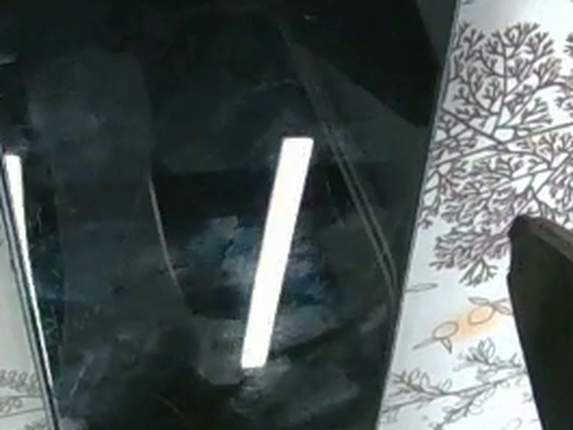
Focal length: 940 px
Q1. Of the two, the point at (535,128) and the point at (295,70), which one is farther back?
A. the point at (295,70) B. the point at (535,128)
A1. B.

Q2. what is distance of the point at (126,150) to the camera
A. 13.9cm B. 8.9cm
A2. A.

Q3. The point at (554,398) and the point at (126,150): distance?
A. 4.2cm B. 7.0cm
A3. B.

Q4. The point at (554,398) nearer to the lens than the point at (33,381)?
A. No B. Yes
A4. B.

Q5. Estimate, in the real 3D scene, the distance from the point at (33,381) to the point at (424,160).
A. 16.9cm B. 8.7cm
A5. B.

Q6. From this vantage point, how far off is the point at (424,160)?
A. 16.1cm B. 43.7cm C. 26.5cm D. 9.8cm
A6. A.

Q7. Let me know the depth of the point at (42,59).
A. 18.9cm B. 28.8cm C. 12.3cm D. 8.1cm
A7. C.

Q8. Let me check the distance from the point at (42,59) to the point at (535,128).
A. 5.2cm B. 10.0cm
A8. B.

